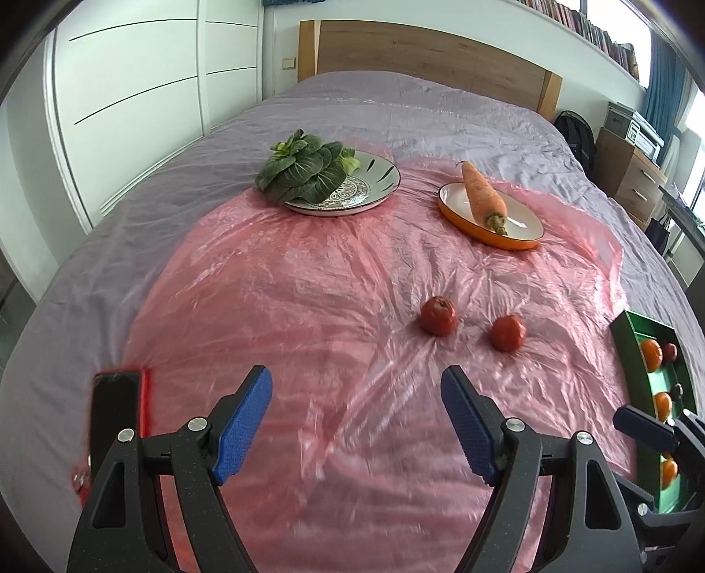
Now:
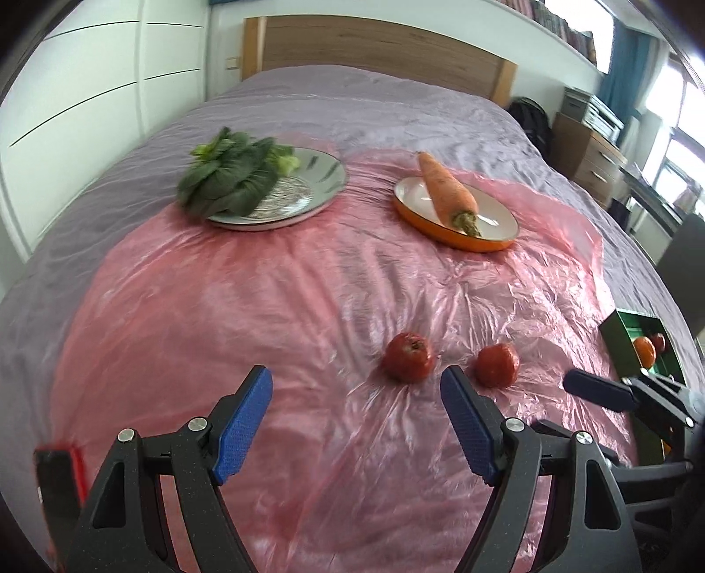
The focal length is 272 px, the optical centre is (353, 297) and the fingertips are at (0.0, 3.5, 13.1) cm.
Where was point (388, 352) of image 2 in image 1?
[423, 310]
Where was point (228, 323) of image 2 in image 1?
[305, 277]
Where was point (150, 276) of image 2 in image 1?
[238, 240]
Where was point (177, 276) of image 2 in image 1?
[261, 242]
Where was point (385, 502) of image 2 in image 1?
[409, 419]
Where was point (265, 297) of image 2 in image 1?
[333, 262]
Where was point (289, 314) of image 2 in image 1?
[352, 275]
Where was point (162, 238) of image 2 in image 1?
[245, 213]
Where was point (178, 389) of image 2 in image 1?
[259, 319]
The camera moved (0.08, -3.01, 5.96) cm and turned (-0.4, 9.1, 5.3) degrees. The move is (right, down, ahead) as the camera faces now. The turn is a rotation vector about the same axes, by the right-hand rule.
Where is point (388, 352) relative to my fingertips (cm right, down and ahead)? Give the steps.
Same point in image 1: (423, 310)
Lens distortion: small
Without the rotation = (423, 310) rotated by (0.4, -9.1, -5.3) degrees = (379, 303)
Shift in y = 303 - 352 = -49 px
Pixels from centre = 303 - 297 = 6 px
Depth = (focal length * move down - pixels from centre * move ahead) / shift = (272 * (-3.01) - 6 * 5.96) / (-49) = (-818.72 - 35.76) / (-49) = -854.48 / (-49) = 17.4 cm
Right of the camera = (x - centre x) * depth / focal length = (388 - 353) * 17.4 / 272 = 2.2 cm
Down from the camera = (y - centre y) * depth / focal length = (352 - 297) * 17.4 / 272 = 3.5 cm
From the fingertips = (right, down, depth) - fingertips = (2.2, 3.5, 17.4) - (0.0, 3.5, 13.1) = (2.2, 0.0, 4.3) cm
Between the fingers? no
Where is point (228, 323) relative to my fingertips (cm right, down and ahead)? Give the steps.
Same point in image 1: (305, 277)
Lens distortion: small
Without the rotation = (305, 277) rotated by (0.4, -9.1, -5.3) degrees = (257, 281)
Shift in y = 281 - 323 = -42 px
Pixels from centre = 281 - 297 = -16 px
Depth = (focal length * move down - pixels from centre * move ahead) / shift = (272 * (-3.01) - (-16) * 5.96) / (-42) = (-818.72 - (-95.36)) / (-42) = -723.36 / (-42) = 17.2 cm
Right of the camera ≈ -8.5 cm
Down from the camera ≈ 1.8 cm
From the fingertips = (right, down, depth) - fingertips = (-8.5, 1.8, 17.2) - (0.0, 3.5, 13.1) = (-8.5, -1.7, 4.1) cm
Between the fingers? no
